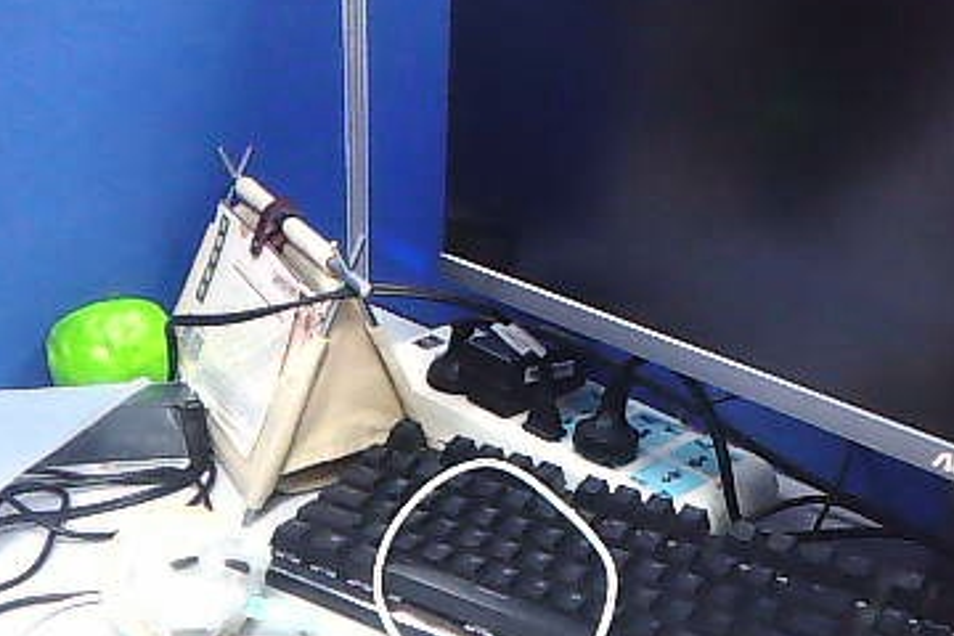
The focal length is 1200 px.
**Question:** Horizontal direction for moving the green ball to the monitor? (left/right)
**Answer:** right

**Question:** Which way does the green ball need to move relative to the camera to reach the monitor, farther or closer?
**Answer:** closer

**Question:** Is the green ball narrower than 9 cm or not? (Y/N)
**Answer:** Y

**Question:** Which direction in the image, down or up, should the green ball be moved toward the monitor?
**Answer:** up

